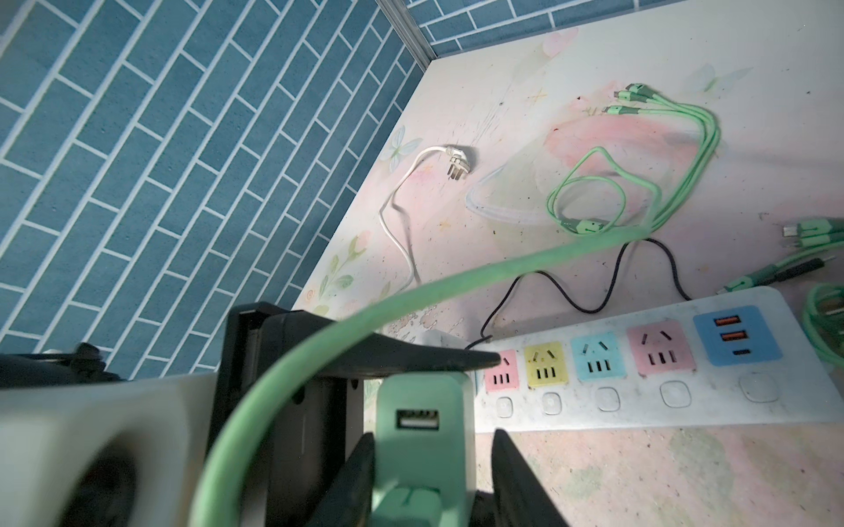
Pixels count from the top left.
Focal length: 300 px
With the gripper as reference, the white power strip seen at x=628, y=370 sits to the right.
The range from the camera to the white power strip seen at x=628, y=370 is 9 inches.
